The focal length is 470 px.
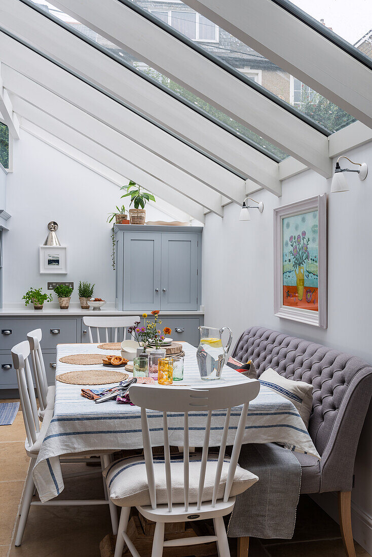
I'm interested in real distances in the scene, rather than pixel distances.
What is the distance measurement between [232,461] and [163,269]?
4010mm

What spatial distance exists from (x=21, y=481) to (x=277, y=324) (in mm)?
2045

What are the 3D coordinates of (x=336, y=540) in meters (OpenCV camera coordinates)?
(0.77, 1.33, 2.38)

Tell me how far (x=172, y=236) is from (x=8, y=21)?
293 cm

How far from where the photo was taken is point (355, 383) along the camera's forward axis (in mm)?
2168

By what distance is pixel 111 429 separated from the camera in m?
1.83

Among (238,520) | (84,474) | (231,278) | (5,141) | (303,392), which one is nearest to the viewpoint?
(238,520)

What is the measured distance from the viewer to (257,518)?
6.81 ft

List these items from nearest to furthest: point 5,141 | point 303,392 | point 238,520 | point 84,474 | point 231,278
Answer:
point 238,520 → point 303,392 → point 84,474 → point 231,278 → point 5,141

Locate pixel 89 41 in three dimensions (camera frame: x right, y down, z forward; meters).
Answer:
(-0.67, -1.66, 3.27)

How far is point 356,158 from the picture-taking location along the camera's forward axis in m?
2.48

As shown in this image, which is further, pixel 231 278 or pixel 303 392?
pixel 231 278

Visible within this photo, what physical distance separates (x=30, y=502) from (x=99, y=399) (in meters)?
0.84

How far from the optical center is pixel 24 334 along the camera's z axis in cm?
517

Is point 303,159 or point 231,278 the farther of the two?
point 231,278

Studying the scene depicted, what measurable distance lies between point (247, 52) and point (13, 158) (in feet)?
13.6

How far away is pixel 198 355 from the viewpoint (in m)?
2.35

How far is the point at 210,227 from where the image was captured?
17.5 ft

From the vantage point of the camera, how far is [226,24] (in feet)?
6.72

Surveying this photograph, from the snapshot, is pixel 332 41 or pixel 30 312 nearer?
pixel 332 41

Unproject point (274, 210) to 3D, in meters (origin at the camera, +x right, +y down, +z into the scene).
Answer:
(0.65, -0.50, 3.44)

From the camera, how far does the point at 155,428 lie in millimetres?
1882

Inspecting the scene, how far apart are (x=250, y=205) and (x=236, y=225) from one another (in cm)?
39
